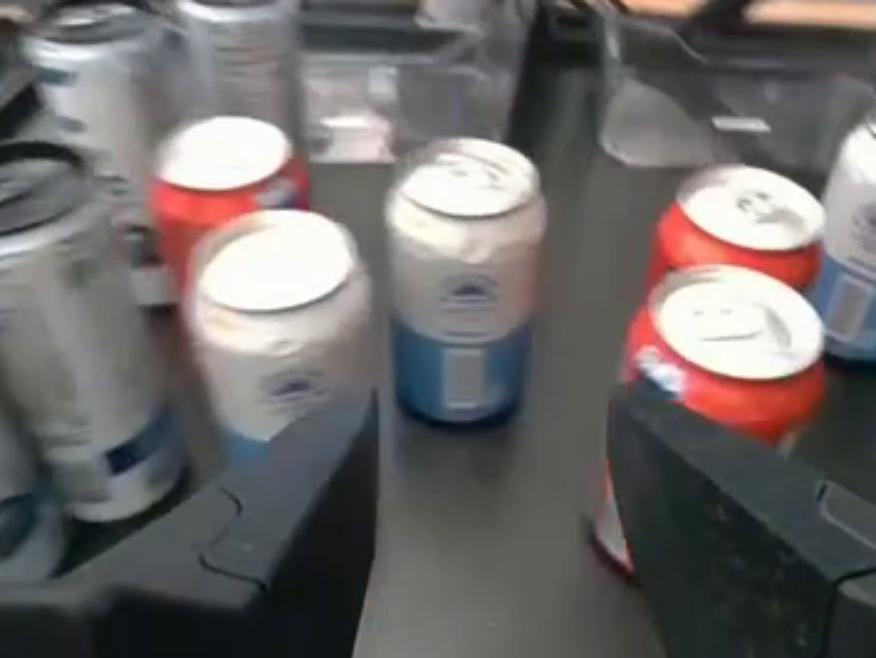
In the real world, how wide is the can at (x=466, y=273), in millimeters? 59 millimeters
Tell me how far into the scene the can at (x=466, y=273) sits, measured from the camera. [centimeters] 31.3 centimeters
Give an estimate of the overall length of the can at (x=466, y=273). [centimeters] 13.1 centimeters
